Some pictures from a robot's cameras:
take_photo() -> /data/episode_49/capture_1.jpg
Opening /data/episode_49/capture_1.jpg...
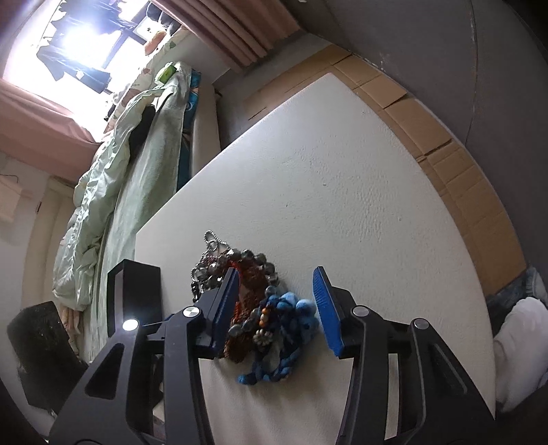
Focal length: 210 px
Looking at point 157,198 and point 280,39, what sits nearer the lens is point 157,198.
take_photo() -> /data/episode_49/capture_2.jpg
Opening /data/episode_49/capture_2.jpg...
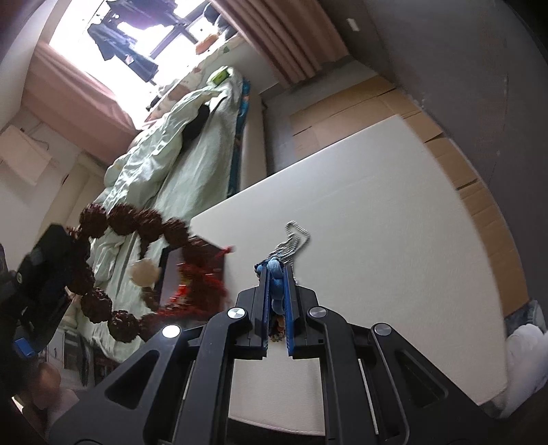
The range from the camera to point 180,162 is 70.1 cm.
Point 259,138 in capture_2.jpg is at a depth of 105.6 cm.
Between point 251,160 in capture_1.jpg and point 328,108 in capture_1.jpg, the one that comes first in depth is point 328,108 in capture_1.jpg.
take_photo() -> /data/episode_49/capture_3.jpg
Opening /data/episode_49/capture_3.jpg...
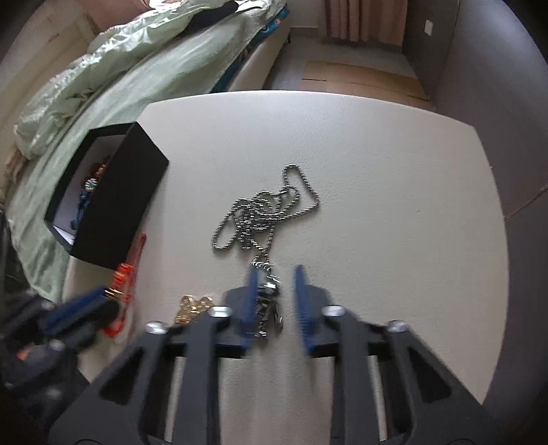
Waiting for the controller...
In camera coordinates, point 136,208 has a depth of 15.5 cm.
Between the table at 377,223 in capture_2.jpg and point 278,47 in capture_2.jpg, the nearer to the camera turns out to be the table at 377,223 in capture_2.jpg.
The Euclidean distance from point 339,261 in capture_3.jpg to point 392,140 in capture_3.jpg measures 11.8 cm.
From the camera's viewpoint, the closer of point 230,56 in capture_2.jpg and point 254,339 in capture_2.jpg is point 254,339 in capture_2.jpg.
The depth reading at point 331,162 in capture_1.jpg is 16.1 cm.
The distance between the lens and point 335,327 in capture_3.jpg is 7.1 cm.
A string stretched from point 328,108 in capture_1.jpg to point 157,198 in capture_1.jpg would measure 46.2 cm.
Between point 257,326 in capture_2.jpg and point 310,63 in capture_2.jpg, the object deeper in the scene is point 310,63 in capture_2.jpg.
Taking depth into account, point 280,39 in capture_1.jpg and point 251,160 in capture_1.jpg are 152.8 cm apart.
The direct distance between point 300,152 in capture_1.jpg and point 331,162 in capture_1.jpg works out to 3.4 cm.
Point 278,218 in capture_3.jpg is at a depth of 14.4 cm.
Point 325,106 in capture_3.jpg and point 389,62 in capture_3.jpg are 131.0 cm apart.
